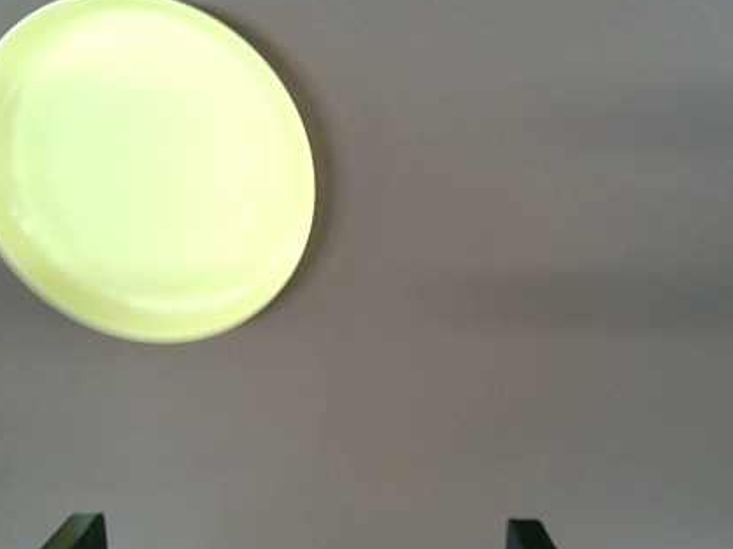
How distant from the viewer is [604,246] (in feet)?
1.220

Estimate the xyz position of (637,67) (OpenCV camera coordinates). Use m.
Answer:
(0.133, -0.102, 0.336)

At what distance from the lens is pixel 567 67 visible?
0.337 m

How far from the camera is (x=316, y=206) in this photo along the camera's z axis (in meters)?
0.373

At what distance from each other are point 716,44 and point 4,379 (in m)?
0.451

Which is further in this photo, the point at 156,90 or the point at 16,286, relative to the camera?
the point at 16,286

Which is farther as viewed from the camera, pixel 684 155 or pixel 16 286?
pixel 16 286

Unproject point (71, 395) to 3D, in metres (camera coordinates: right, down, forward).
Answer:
(-0.190, 0.078, 0.431)

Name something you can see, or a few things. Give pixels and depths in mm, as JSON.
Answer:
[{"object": "yellow plate", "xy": [139, 163], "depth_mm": 365}]

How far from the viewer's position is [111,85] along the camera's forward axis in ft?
1.143

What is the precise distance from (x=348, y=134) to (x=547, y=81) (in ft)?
0.341

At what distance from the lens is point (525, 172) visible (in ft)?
1.178

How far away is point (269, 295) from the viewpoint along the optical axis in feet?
1.232

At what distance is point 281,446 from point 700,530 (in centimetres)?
28.0

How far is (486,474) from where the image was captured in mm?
435

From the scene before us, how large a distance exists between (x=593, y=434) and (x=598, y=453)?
1.5 centimetres

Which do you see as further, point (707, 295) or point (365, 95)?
point (707, 295)

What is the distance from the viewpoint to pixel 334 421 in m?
0.426
